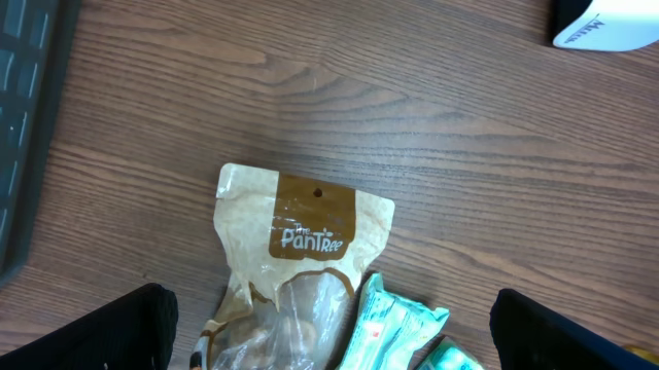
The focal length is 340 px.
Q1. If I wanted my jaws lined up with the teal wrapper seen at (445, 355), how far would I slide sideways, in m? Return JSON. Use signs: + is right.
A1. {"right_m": 0.10}

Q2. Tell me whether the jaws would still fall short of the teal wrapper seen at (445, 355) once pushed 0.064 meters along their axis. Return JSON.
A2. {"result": true}

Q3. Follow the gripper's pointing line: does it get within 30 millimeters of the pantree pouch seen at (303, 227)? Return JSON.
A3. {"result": false}

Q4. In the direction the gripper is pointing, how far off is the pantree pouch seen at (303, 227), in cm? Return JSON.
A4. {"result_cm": 14}

